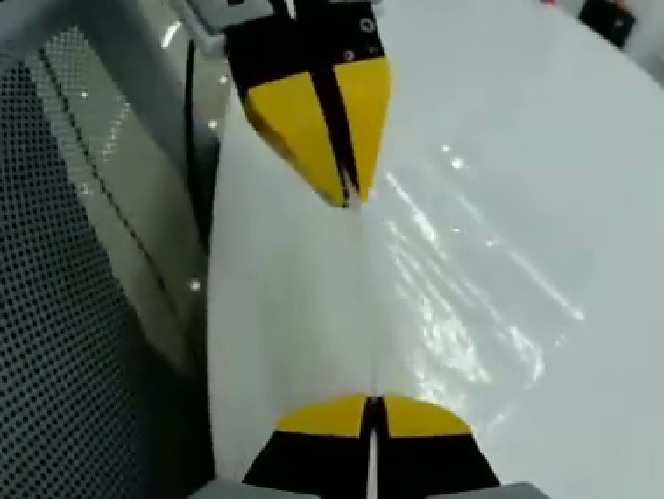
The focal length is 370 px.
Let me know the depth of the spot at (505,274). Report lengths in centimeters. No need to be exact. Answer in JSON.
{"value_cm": 22}
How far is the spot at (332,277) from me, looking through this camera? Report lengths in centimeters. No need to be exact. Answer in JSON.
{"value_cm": 21}
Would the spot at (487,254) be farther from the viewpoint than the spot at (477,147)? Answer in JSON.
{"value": false}
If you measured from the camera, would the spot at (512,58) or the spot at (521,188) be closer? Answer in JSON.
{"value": "spot at (521,188)"}
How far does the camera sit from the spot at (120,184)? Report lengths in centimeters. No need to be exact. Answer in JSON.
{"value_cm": 17}
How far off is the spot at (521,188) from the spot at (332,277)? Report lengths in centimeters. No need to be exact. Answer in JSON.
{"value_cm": 18}
